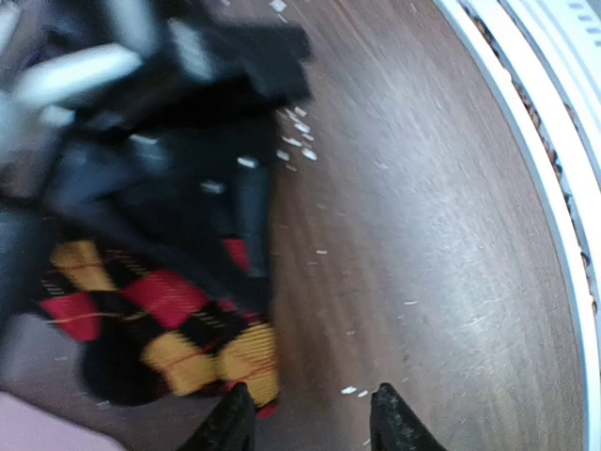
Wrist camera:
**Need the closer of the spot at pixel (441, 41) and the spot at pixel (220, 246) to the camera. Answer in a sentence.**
That's the spot at pixel (220, 246).

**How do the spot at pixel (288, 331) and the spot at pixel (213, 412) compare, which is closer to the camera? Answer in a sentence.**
The spot at pixel (213, 412) is nearer.

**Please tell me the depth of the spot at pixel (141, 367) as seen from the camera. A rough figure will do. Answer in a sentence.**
The spot at pixel (141, 367) sits about 6 inches away.

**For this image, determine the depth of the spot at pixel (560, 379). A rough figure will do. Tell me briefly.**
Somewhere near 5 inches.

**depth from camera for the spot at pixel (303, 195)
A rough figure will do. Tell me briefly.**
Depth: 6 inches.

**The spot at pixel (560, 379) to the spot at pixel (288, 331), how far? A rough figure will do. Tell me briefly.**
Approximately 6 inches.

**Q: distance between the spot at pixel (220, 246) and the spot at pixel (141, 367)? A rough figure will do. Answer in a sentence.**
It comes to 4 inches.

